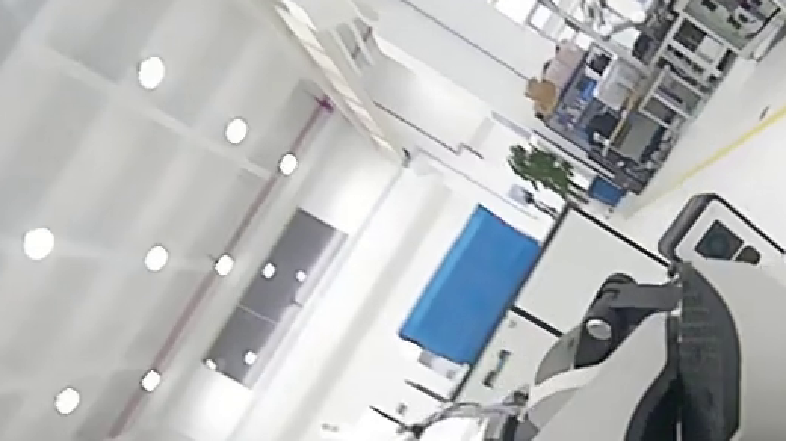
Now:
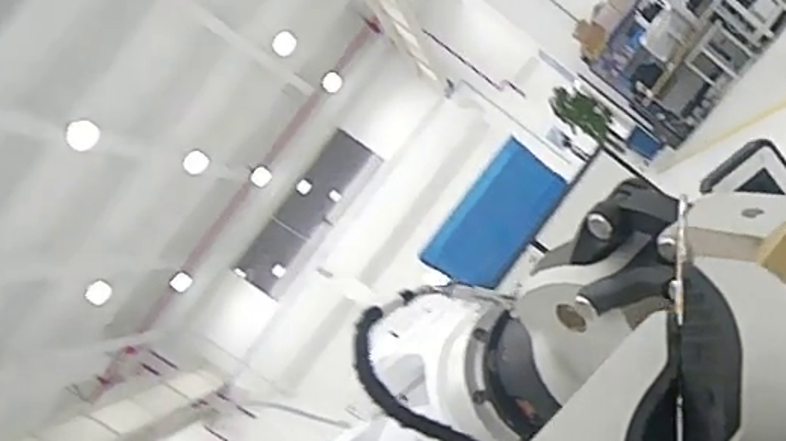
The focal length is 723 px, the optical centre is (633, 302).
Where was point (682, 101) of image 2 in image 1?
[639, 147]
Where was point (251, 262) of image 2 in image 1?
[221, 351]
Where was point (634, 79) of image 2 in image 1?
[589, 130]
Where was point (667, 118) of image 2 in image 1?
[626, 165]
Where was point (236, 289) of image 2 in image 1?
[208, 381]
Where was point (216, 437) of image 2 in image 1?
out of view
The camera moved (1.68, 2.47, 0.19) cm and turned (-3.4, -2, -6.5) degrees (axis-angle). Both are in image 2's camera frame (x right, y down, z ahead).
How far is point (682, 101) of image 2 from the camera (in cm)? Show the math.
Same point in image 1: (639, 147)
Lens distortion: small
With the camera's turn undone = (639, 147) rotated by (3.4, 2, 6.5) degrees = (685, 104)
Shift in x = 685 − 682 = 3 px, too small to triangulate
Estimated depth ≈ 653.1 cm
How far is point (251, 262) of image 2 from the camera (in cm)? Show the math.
Same point in image 1: (221, 351)
Lens distortion: too large to triangulate
Estimated depth ≈ 682.7 cm
